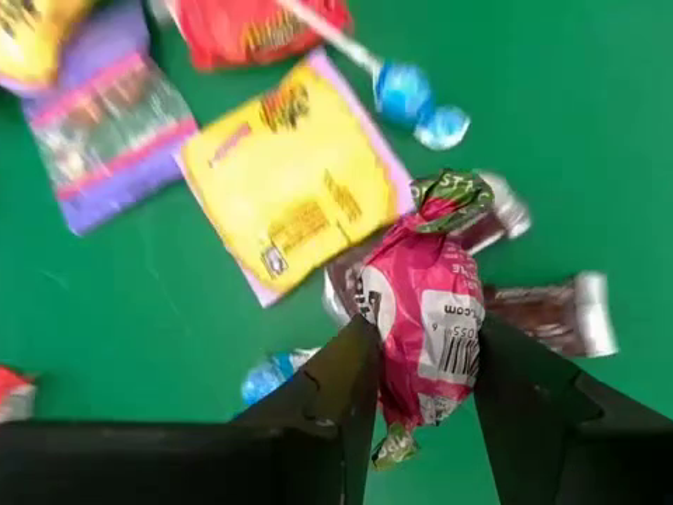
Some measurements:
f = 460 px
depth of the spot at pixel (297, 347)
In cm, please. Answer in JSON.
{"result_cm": 19.2}
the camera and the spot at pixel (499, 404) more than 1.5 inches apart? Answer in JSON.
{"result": true}
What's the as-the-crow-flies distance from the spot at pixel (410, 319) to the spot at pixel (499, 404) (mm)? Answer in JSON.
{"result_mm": 23}
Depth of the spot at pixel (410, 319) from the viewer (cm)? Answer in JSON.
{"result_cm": 9.0}
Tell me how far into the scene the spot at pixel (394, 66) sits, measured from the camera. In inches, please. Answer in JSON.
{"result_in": 7.2}
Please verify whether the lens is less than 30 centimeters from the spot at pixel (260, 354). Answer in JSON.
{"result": true}
